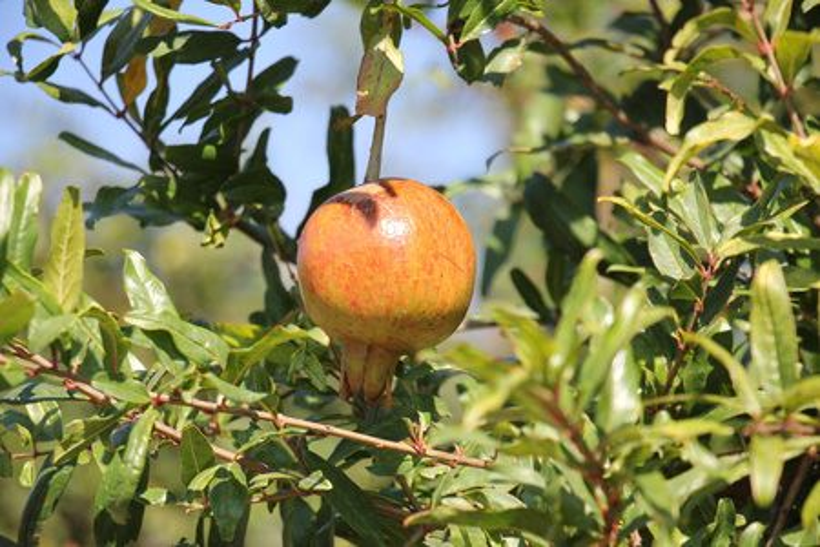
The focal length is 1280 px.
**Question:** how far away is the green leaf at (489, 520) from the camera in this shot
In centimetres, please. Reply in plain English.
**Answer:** Roughly 47.3 cm.

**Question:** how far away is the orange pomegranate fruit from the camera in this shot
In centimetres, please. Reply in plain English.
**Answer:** 53.2 cm, roughly.

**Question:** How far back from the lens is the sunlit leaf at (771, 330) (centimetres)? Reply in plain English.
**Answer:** I'd say 46.0 cm.

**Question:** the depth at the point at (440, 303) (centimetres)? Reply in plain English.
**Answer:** Its depth is about 54.0 cm.

